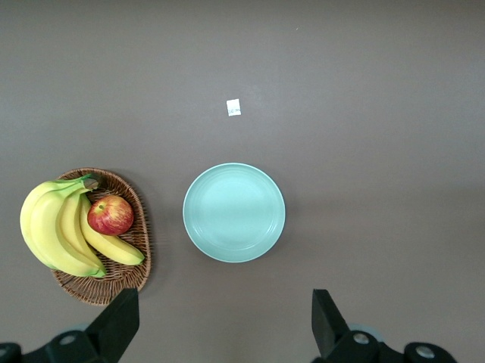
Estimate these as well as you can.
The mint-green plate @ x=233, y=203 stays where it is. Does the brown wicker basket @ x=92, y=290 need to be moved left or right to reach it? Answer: right
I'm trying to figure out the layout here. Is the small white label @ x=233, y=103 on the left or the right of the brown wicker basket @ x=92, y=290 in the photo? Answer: right
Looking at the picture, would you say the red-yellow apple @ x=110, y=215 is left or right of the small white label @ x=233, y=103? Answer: left
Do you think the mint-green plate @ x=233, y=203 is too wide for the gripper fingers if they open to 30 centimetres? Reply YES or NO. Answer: NO
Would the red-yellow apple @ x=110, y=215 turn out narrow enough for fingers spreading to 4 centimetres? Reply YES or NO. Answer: NO
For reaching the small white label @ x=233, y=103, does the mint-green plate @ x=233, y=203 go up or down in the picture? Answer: up
